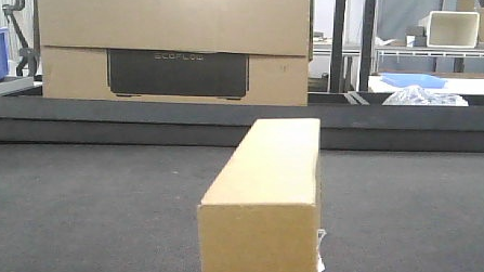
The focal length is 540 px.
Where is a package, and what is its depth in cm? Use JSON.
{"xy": [262, 220], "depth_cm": 25.5}
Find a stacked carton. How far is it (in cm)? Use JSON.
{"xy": [173, 36], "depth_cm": 95.2}
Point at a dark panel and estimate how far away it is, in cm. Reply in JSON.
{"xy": [178, 73], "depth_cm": 97.2}
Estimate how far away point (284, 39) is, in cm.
96.4
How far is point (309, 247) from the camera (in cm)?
25.9
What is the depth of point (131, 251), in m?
0.549
